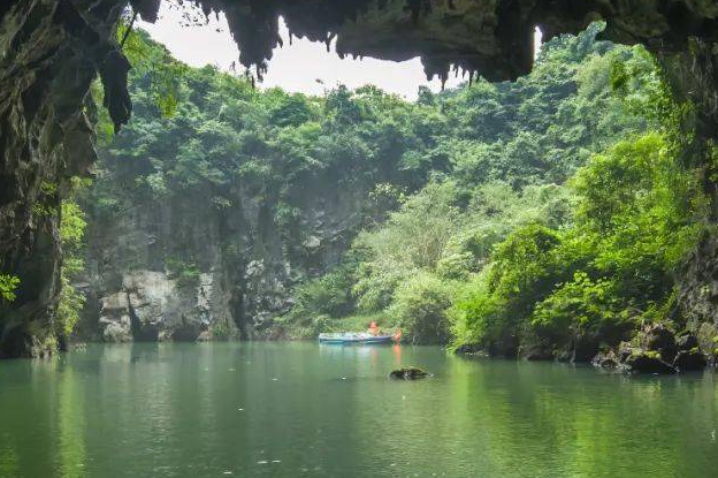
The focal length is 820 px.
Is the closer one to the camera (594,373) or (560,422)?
(560,422)

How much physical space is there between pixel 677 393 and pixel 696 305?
26.0ft

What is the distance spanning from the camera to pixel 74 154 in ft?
91.8

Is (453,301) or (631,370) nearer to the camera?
(631,370)

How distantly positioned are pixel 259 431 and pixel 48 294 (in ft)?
65.8

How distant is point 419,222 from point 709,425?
3896cm

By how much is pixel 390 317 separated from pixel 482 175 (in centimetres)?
1403

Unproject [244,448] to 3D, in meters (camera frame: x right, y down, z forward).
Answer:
(-1.42, 2.59, 9.95)

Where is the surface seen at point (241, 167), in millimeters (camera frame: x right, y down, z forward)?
(-8011, -4792, 55763)

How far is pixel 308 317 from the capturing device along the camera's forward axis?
181 feet

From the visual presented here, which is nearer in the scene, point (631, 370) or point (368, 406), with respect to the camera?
point (368, 406)

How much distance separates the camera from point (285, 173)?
189 ft

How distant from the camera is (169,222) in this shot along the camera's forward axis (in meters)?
54.7

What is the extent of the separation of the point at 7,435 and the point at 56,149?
1578 cm

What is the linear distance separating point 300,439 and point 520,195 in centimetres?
4209

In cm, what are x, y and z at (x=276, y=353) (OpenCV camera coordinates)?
(-362, 502, 3563)

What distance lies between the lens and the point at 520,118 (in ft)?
189

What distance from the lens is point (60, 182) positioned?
27.3m

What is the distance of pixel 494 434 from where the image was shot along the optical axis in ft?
35.7

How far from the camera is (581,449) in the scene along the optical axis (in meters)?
9.63

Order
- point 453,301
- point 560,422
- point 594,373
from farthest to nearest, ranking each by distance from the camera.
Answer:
point 453,301
point 594,373
point 560,422

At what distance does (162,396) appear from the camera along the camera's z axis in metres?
16.4

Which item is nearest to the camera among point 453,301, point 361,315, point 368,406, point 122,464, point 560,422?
point 122,464
